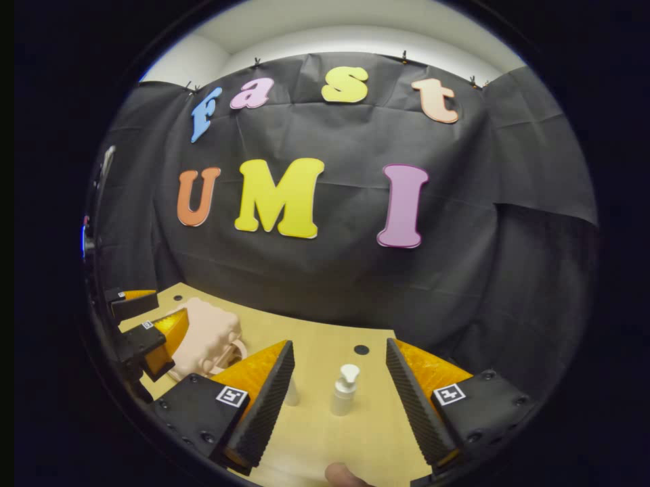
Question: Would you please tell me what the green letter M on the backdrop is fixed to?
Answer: The letter M is actually yellow, and it is fixed to a black cloth backdrop.

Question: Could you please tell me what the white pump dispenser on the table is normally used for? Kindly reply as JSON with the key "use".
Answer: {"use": "dispensing liquid such as soap or lotion"}

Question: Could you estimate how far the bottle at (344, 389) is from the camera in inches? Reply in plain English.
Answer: 13.2 in from the camera.

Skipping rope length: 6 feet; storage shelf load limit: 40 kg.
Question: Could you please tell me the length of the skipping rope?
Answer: 6 feet

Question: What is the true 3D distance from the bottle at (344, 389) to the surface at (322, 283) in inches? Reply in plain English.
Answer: I get 19.8 in.

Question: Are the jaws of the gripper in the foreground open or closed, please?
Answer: Open

